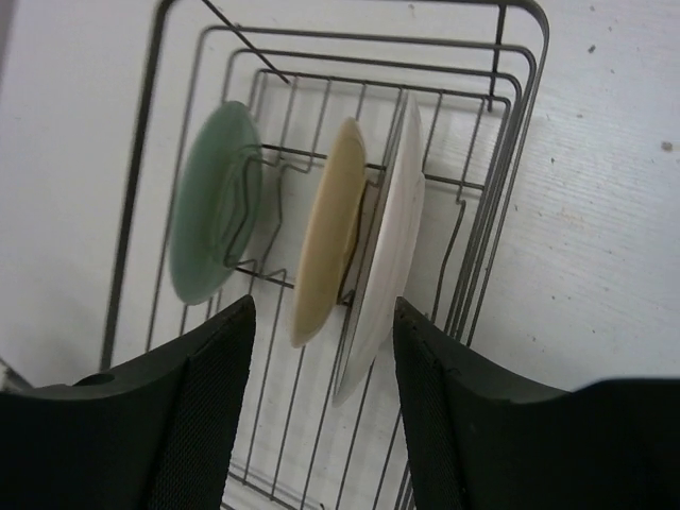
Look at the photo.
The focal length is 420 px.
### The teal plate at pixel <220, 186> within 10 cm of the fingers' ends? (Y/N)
N

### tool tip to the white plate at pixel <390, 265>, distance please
4.4 cm

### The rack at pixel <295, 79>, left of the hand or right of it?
left

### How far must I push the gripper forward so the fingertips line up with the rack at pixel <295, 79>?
26.9 cm

